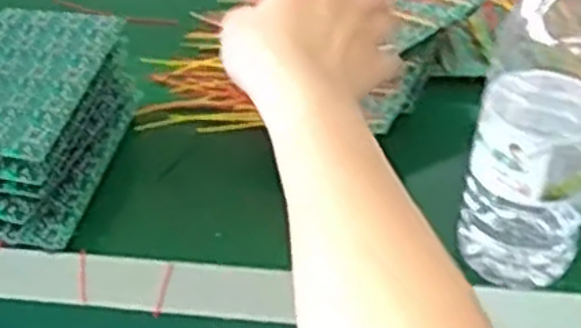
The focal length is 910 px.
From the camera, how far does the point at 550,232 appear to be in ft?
1.84

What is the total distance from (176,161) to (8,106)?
126 mm

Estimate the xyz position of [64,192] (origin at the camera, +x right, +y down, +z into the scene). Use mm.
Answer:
(-150, 19, 592)

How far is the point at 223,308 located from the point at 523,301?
6.68 inches

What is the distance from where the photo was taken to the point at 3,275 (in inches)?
21.50

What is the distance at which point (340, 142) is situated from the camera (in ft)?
1.28

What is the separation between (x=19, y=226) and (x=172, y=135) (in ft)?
0.44

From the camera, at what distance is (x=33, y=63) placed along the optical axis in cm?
63.0

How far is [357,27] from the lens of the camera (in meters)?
0.47

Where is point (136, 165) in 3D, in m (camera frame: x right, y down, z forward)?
(-0.111, 0.001, 0.648)

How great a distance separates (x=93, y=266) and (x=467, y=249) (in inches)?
8.98

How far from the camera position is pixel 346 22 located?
0.47 metres

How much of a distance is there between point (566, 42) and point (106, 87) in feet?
1.07

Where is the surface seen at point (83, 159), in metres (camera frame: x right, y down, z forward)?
(-0.144, -0.002, 0.622)

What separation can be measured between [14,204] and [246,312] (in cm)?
16.4

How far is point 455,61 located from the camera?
0.73 meters

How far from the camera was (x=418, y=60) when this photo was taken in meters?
0.66

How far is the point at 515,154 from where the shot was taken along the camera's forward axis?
19.76 inches
